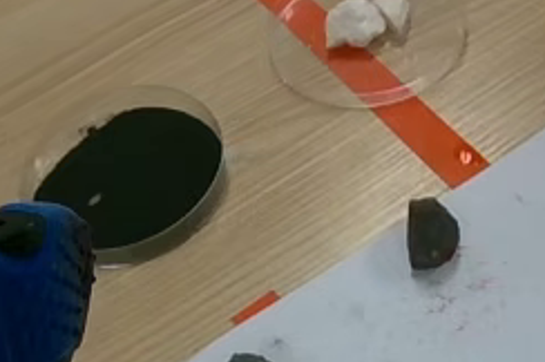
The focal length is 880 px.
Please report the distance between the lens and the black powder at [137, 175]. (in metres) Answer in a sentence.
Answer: In this image, the depth of the black powder at [137, 175] is roughly 0.373m.
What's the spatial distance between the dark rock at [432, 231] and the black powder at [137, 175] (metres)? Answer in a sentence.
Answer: The segment joining the dark rock at [432, 231] and the black powder at [137, 175] has a length of 0.132m.
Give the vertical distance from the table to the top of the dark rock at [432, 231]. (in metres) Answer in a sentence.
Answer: Measured up from the table, the highest point of the dark rock at [432, 231] is at 0.020m.
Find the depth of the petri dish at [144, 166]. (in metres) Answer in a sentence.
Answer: The camera sees the petri dish at [144, 166] at a depth of 0.376m.
